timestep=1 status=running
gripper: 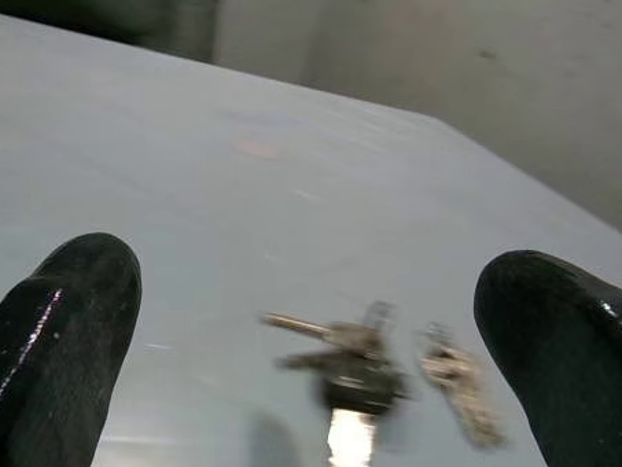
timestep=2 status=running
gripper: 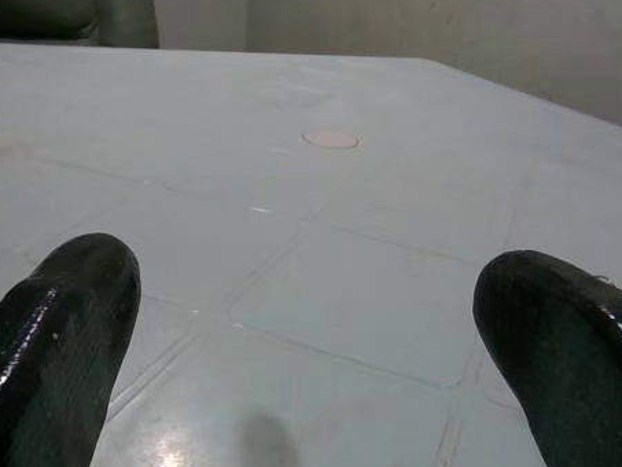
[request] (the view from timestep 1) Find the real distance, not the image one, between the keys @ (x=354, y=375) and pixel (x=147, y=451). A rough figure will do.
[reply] Roughly 9 cm in a straight line.
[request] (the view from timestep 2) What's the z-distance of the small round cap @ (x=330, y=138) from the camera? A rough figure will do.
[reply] 51 cm.
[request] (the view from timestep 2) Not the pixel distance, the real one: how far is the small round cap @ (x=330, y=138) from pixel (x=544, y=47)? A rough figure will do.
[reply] Looks like 55 cm.
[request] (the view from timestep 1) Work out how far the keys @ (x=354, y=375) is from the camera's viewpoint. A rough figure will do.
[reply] The camera is 24 cm from the keys @ (x=354, y=375).
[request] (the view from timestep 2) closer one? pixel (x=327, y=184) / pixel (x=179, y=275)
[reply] Pixel (x=179, y=275) is in front.
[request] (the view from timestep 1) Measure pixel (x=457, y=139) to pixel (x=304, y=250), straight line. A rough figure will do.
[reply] Best guess: 57 cm.
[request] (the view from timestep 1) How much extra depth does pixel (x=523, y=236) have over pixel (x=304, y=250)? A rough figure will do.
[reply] By about 16 cm.
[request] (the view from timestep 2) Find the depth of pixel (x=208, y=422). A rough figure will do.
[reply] Close to 20 cm.
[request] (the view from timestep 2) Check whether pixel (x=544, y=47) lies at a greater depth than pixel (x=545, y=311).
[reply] yes
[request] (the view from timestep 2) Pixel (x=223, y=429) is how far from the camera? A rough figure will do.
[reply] Close to 20 cm.
